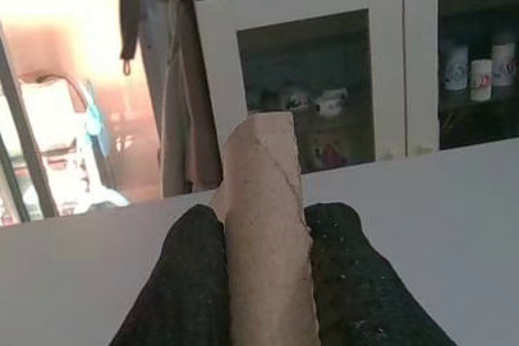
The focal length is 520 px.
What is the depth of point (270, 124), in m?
0.112
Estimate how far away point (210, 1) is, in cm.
83.8
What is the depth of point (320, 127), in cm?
96.7
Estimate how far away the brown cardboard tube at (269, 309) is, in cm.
7.4
